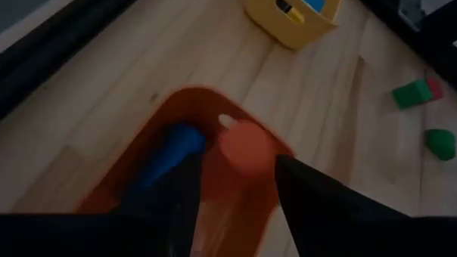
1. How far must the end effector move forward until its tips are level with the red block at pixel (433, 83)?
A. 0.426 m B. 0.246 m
B.
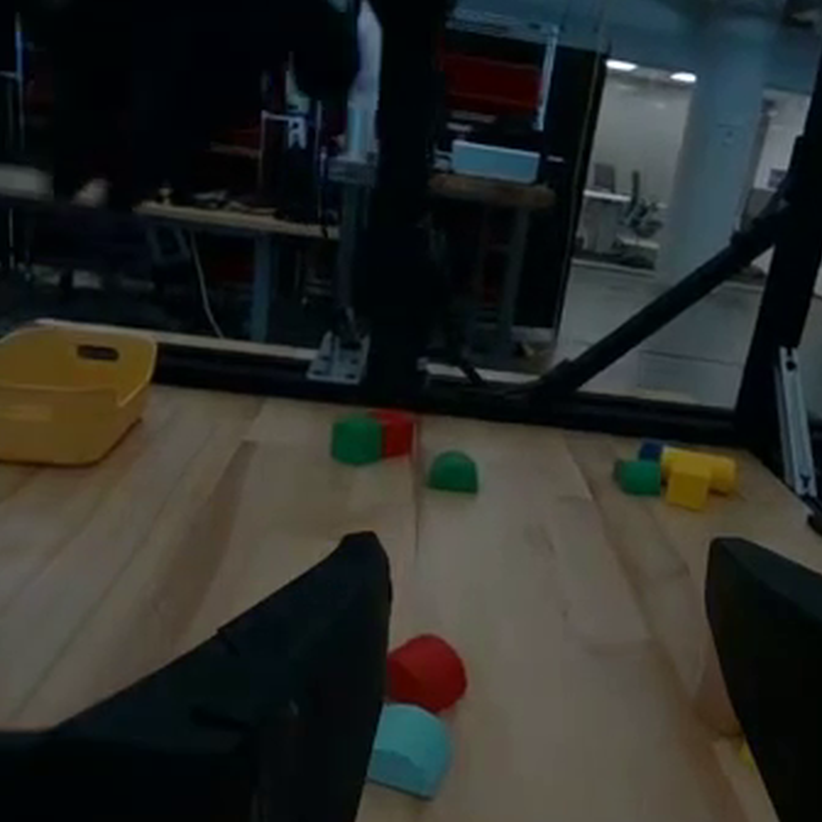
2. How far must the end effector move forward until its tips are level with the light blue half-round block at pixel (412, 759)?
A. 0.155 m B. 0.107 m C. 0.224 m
A.
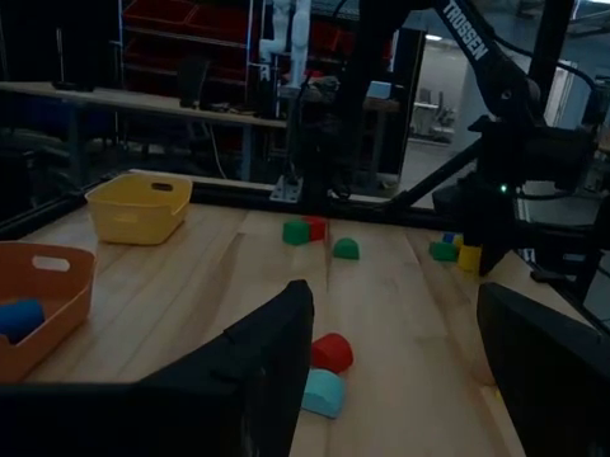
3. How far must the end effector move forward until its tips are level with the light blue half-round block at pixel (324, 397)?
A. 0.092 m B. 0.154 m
B.
